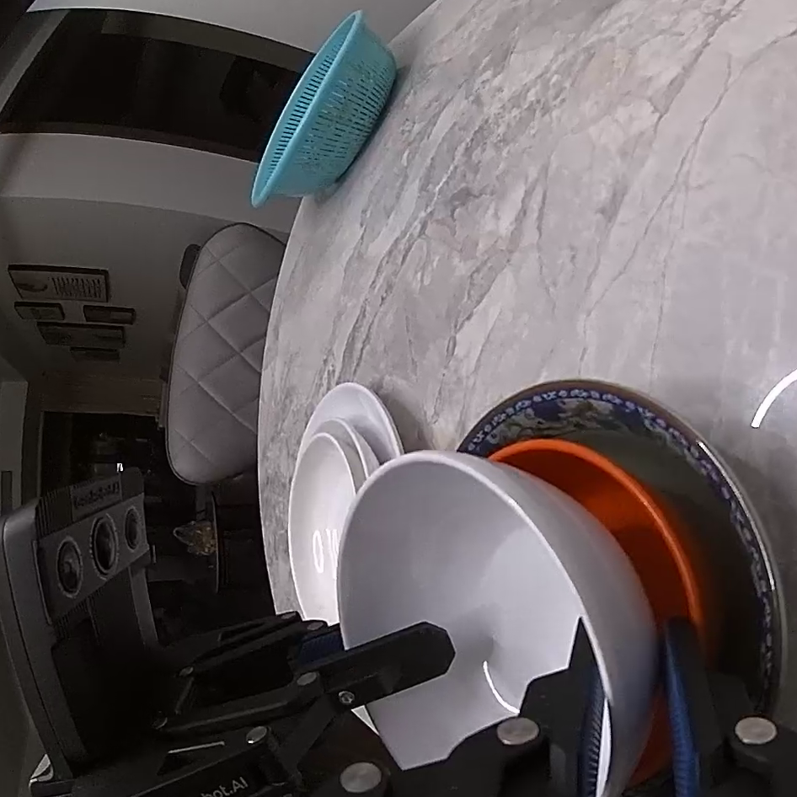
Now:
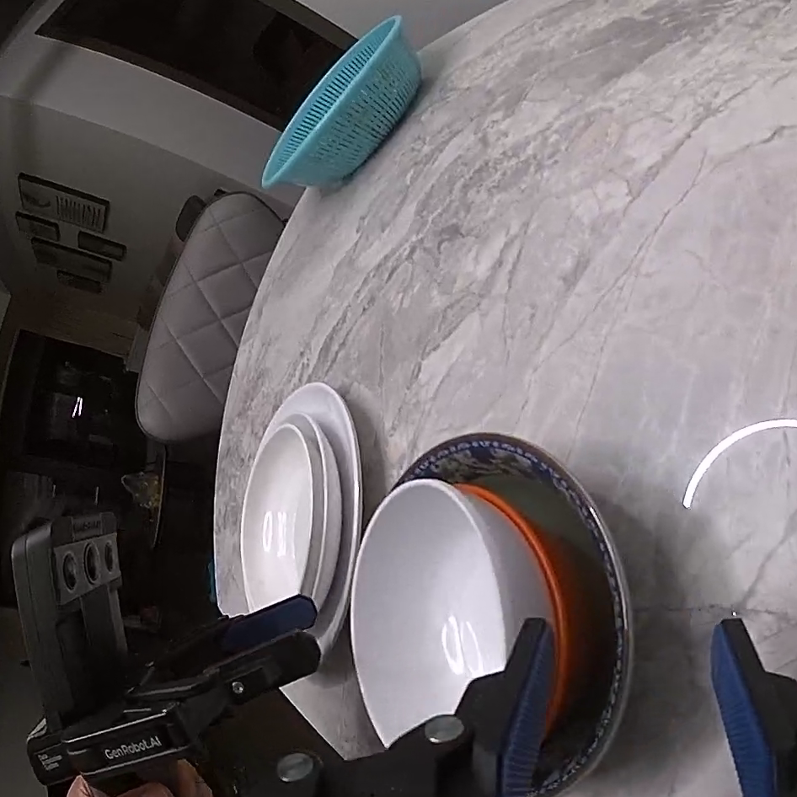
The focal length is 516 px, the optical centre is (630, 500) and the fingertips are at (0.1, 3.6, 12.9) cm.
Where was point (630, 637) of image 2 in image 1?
[779, 599]
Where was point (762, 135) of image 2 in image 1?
[787, 29]
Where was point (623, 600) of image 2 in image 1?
[763, 554]
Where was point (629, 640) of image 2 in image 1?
[780, 603]
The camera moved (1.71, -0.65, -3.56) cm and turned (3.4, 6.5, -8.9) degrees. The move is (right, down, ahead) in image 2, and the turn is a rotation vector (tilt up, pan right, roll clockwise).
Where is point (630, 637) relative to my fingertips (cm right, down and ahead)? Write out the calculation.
In image 1: (779, 599)
Lens distortion: small
With the camera's turn undone = (779, 599) rotated by (-3.4, -6.5, 8.9) degrees = (700, 646)
Disparity in x = 700 - 630 = 70 px
Pixels from centre = 700 - 630 = 70 px
Depth = (focal length × move right - pixels from centre × move ahead) / disparity = (516 × 1.71 - 70 × (-3.56)) / 70 = (882.36 - (-249.2)) / 70 = 1131.56 / 70 = 16.2 cm
Right of the camera = (x - centre x) × depth / focal length = (630 - 630) × 16.2 / 516 = 0.0 cm
Down from the camera = (y - centre y) × depth / focal length = (637 - 500) × 16.2 / 516 = 4.3 cm
From the fingertips = (right, down, depth) - fingertips = (0.0, 4.3, 16.2) - (0.1, 3.6, 12.9) = (-0.1, 0.7, 3.3) cm
If I closed now, would that point be between the fingertips? no
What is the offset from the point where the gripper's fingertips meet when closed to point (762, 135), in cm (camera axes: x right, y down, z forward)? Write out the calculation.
In image 1: (787, 29)
Lens distortion: too large to triangulate
Depth by eye ≈ 20.6 cm
Right of the camera ≈ 6.7 cm
Down from the camera ≈ -18.4 cm
From the fingertips = (right, down, depth) - fingertips = (6.7, -18.4, 20.6) - (0.1, 3.6, 12.9) = (6.6, -22.0, 7.7) cm
If I closed now, would that point be between the fingertips? no
